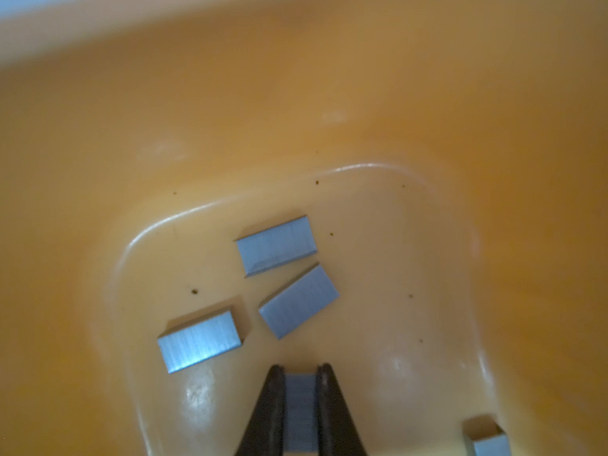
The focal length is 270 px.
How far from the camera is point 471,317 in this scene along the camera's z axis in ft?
0.315

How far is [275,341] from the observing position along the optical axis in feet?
0.311

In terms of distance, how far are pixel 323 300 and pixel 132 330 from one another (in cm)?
6.7

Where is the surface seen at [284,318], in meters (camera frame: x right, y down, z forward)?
(-0.007, 0.029, 0.090)

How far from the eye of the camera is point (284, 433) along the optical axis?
3.18 inches

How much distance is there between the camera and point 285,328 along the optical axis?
3.54 inches

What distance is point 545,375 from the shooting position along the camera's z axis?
0.086 m

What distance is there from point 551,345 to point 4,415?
148 mm

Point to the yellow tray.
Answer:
(537, 196)

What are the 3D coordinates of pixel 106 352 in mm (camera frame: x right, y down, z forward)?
(-67, 40, 88)

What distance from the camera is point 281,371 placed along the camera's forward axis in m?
0.088

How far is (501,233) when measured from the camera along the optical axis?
0.285ft

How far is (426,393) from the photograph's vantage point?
0.097 meters

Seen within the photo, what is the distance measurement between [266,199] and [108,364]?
0.075 meters
